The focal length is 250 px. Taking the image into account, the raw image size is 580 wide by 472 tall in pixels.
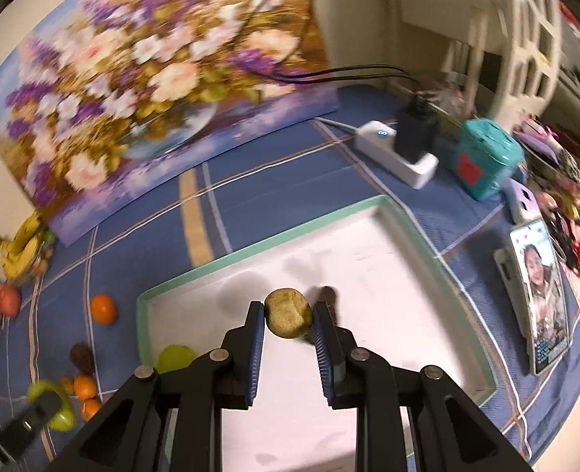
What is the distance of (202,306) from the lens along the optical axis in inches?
9.36

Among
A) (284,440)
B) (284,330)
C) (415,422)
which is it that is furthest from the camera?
(284,440)

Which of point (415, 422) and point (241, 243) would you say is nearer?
point (415, 422)

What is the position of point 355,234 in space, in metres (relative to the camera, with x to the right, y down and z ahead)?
(0.069, -0.001, 0.256)

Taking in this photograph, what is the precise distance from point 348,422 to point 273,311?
14.2 centimetres

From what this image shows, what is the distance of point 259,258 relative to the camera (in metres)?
0.251

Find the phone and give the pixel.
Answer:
(539, 294)

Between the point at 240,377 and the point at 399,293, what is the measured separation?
0.189 meters

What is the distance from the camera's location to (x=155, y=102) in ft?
0.919

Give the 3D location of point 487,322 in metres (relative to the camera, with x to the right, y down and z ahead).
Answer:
(0.202, 0.085, 0.179)

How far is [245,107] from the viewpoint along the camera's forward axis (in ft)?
1.110

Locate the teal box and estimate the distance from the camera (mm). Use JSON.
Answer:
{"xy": [485, 164], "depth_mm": 216}

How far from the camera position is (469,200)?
0.838 feet

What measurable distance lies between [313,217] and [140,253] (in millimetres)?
233

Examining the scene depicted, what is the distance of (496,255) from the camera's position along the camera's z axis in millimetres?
212

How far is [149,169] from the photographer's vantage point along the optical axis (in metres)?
0.339

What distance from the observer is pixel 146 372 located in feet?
0.196

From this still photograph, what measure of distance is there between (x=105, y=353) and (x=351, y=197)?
1.209ft

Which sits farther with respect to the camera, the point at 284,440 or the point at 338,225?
the point at 338,225
